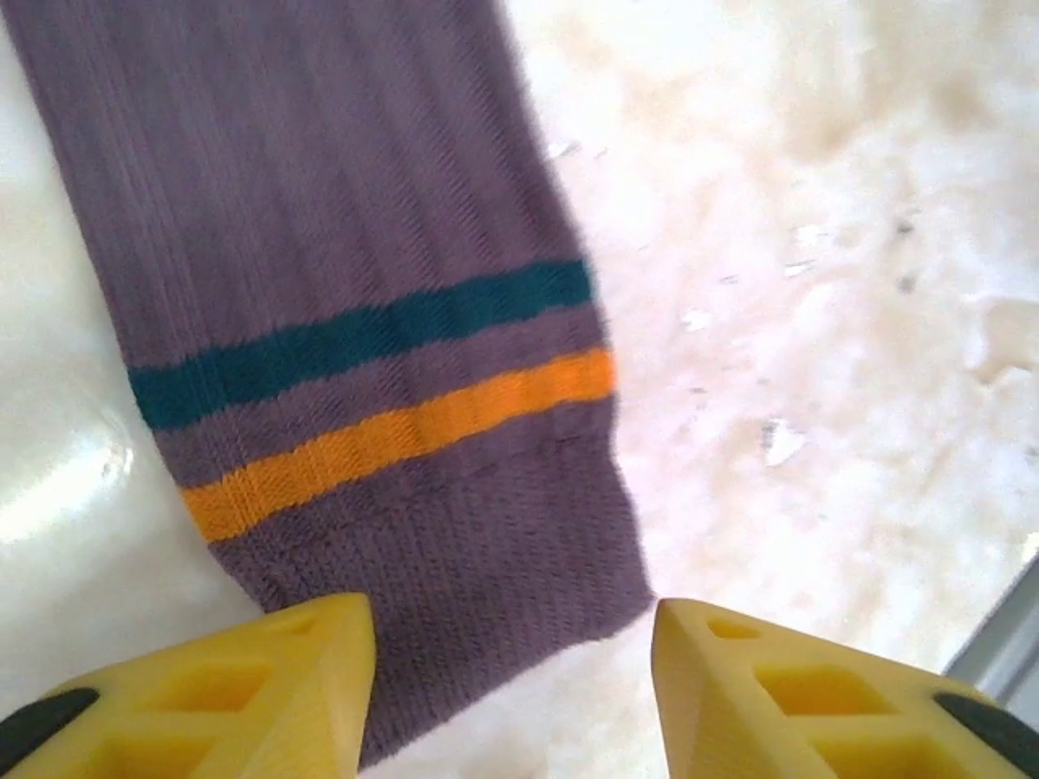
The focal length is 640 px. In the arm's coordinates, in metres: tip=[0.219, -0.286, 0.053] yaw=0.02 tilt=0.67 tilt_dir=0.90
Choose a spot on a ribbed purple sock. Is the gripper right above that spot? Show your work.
Ribbed purple sock: at (333, 247)
Going straight down, the gripper lands at: (446, 584)
Offset right in the image ≈ -0.021 m
Offset up in the image ≈ 0.062 m
Image right, in the arm's axes = (cos(yaw), sin(yaw)) = (cos(0.02), sin(0.02)) = (1.000, 0.020)
Image up, in the arm's axes = (-sin(yaw), cos(yaw)) = (-0.020, 1.000)
Move = offset right × image right + offset up × image up = -0.021 × (1.000, 0.020) + 0.062 × (-0.020, 1.000) = (-0.022, 0.062) m
Goal = tip + move = (0.219, -0.286) + (-0.022, 0.062) = (0.197, -0.224) m
Length of the move = √((-0.022)² + 0.062²) = 0.066 m
Lined up (within 0.02 m)? 0.066 ≥ 0.02, so no
